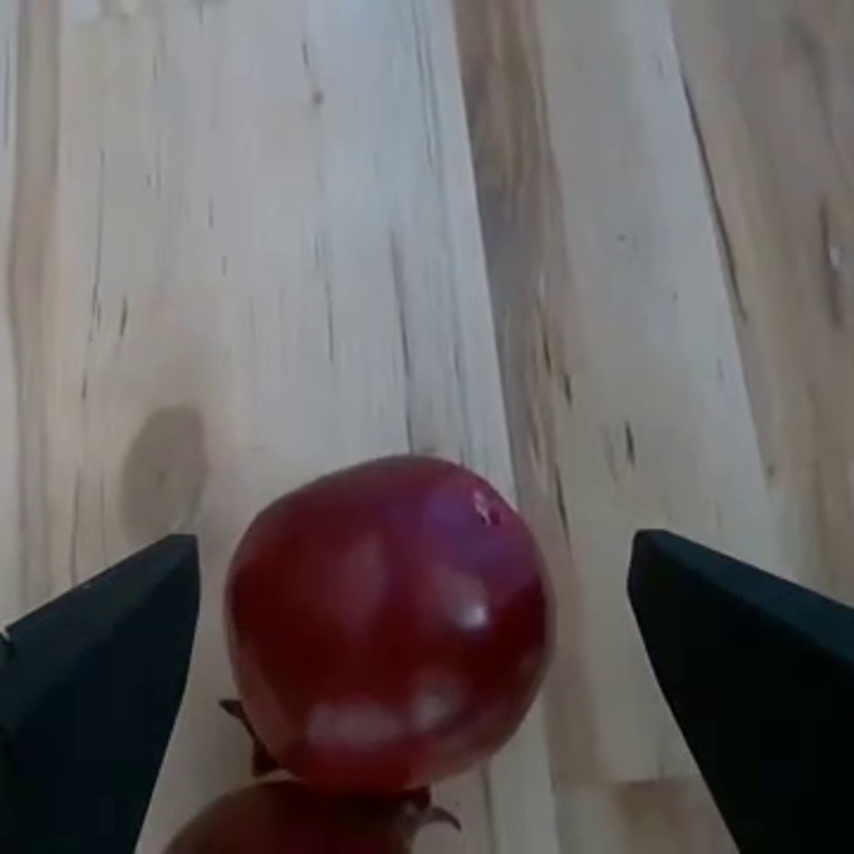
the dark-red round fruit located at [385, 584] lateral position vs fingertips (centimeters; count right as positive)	-0.7
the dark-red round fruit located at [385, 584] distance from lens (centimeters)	9.8
